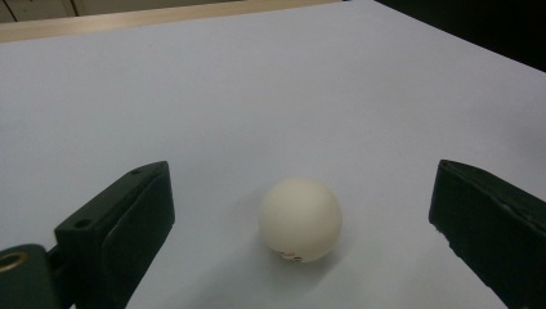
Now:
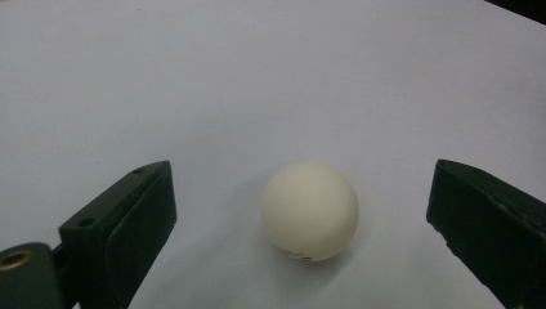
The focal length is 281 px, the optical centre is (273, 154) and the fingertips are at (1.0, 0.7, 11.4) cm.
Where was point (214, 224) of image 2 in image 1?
[213, 233]
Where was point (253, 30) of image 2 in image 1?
[251, 64]
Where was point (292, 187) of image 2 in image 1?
[285, 197]
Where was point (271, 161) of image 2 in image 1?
[266, 179]
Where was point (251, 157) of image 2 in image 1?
[248, 175]
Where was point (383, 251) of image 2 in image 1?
[367, 256]
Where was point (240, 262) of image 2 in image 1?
[237, 265]
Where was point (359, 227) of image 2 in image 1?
[344, 234]
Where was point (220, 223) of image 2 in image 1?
[219, 232]
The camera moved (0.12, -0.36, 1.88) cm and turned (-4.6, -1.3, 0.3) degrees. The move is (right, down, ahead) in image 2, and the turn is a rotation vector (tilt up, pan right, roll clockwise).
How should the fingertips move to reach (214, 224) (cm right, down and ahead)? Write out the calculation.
In image 1: (213, 233)
Lens distortion: small
With the camera's turn undone = (213, 233) rotated by (4.6, 1.3, -0.3) degrees = (221, 209)
Shift in y = 209 − 224 = -15 px
Pixels from centre = 209 − 154 = 55 px
Depth = (focal length × move down − pixels from centre × move ahead) ÷ shift = (281 × (-0.36) − 55 × 1.88) ÷ (-15) = (-101.16 − 103.4) ÷ (-15) = -204.56 ÷ (-15) = 13.6 cm
Right of the camera = (x − centre x) × depth ÷ focal length = (214 − 273) × 13.6 ÷ 281 = -2.9 cm
Down from the camera = (y − centre y) × depth ÷ focal length = (224 − 154) × 13.6 ÷ 281 = 3.4 cm
Offset = (right, down, depth) − fingertips = (-2.9, 3.4, 13.6) − (1.0, 0.7, 11.4) = (-3.9, 2.7, 2.2) cm
Between the fingers? no
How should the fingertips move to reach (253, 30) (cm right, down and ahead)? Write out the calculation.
In image 1: (251, 64)
Lens distortion: small
With the camera's turn undone = (251, 64) rotated by (4.6, 1.3, -0.3) degrees = (256, 39)
Shift in y = 39 − 30 = 9 px, too small to triangulate
Depth by eye ≈ 24.5 cm
Right of the camera ≈ -1.8 cm
Down from the camera ≈ -11.0 cm
Offset = (right, down, depth) − fingertips = (-1.8, -11.0, 24.5) − (1.0, 0.7, 11.4) = (-2.8, -11.7, 13.1) cm
Between the fingers? no
